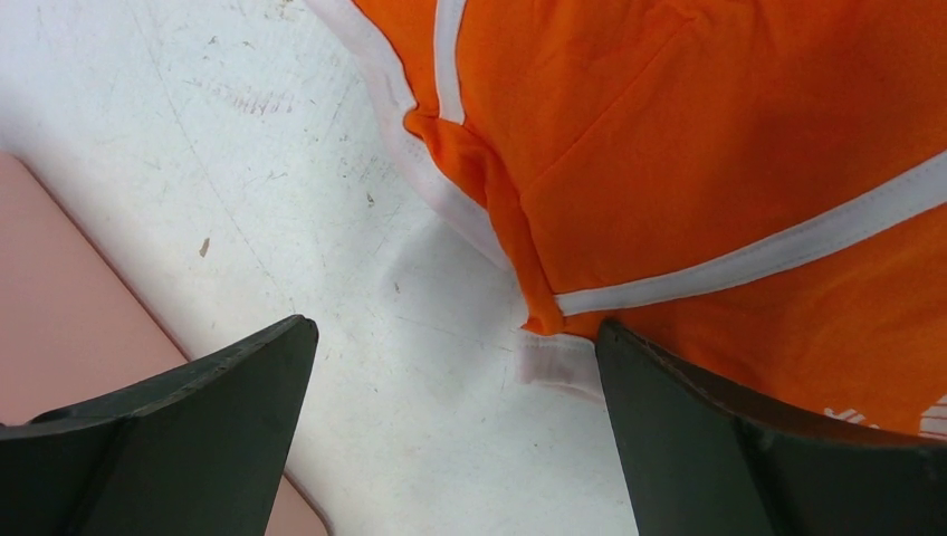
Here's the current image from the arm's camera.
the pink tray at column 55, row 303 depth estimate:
22.7 centimeters
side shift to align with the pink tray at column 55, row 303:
Left 19.3 centimeters
